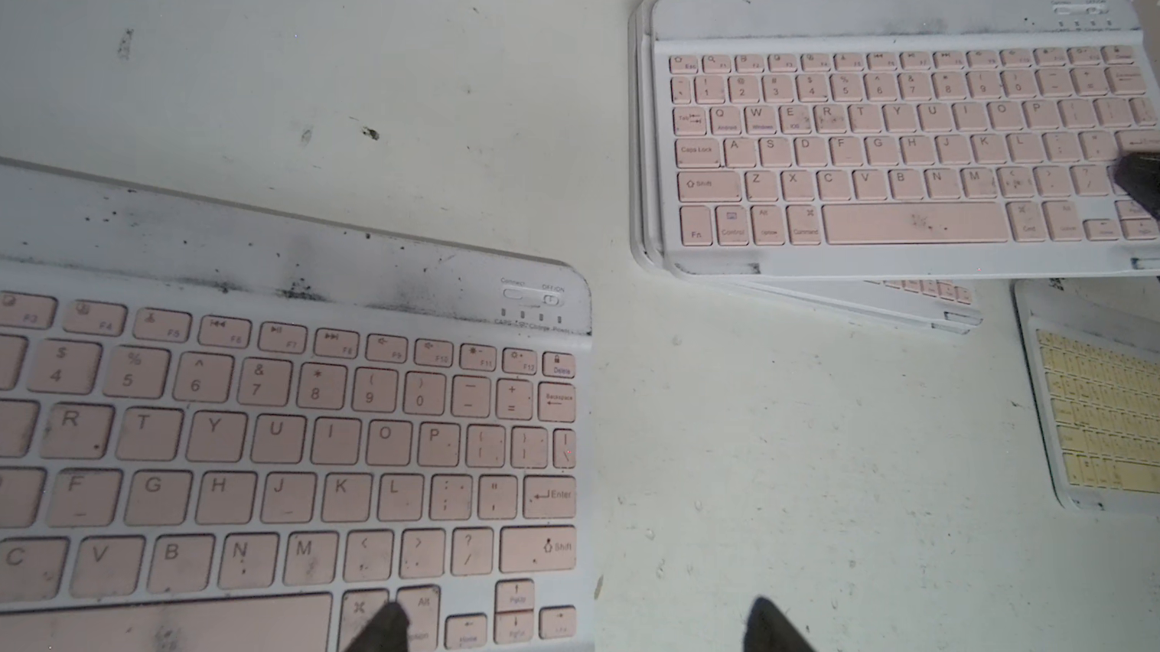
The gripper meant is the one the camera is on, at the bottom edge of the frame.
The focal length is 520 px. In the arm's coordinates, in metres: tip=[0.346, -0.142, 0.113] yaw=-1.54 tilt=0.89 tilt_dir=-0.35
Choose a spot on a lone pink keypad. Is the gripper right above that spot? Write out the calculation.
Lone pink keypad: pixel (200, 454)
Where the gripper would land: (462, 579)
Gap right in the image ≈ -0.080 m
Gap up in the image ≈ 0.034 m
Image right, in the arm's axes = (cos(yaw), sin(yaw)) = (cos(-1.54), sin(-1.54)) = (0.031, -1.000)
Image up, in the arm's axes = (-sin(yaw), cos(yaw)) = (1.000, 0.031)
Move = gap right × image right + gap up × image up = -0.080 × (0.031, -1.000) + 0.034 × (1.000, 0.031) = (0.032, 0.081) m
New position = tip + move = (0.346, -0.142) + (0.032, 0.081) = (0.378, -0.061) m
Distance to move = √(0.032² + 0.081²) = 0.087 m
Lined up (within 0.02 m)? 0.087 ≥ 0.02, so no
